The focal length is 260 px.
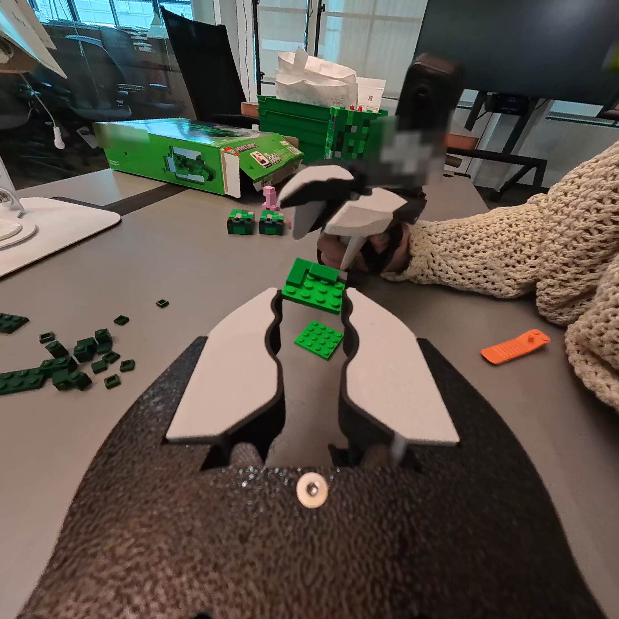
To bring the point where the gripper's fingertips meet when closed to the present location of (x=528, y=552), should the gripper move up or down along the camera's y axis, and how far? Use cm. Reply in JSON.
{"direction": "down", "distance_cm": 5.2}

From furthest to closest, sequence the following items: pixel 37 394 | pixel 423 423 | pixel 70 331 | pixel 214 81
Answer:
pixel 214 81 → pixel 70 331 → pixel 37 394 → pixel 423 423

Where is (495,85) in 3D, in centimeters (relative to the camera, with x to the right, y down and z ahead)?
(148.1, -178.1, 206.9)

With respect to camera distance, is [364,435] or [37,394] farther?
[37,394]

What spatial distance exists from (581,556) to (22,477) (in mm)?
289

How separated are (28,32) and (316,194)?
36.8 centimetres

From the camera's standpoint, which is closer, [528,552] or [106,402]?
[528,552]

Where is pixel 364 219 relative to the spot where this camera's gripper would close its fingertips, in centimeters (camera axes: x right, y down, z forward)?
(3.5, -5.0, 2.5)

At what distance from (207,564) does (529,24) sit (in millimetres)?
3163

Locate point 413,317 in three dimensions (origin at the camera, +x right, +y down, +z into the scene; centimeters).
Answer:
(10.5, 0.8, 26.2)

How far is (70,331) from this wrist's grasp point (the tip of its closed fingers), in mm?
205

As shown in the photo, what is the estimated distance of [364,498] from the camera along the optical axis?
0.049 metres

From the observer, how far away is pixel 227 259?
0.312 meters

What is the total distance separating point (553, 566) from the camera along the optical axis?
4.4 cm

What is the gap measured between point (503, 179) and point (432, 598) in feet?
13.698

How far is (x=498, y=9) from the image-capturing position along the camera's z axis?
1846mm

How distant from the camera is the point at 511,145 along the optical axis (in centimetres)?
237.2

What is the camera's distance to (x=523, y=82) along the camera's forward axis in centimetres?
201.3

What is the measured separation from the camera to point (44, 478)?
0.135m

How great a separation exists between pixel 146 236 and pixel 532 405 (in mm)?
434

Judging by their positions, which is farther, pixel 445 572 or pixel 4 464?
pixel 4 464

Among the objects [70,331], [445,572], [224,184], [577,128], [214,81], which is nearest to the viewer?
[445,572]

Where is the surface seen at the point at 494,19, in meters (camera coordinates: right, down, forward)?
(1.336, -2.093, 1.877)

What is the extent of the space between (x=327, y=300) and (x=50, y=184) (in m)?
0.565

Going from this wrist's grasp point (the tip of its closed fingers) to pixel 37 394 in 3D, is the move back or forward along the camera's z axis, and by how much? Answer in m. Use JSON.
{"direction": "forward", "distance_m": 0.024}

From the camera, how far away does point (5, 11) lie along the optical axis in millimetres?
245

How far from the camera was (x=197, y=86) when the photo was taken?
1.137 m
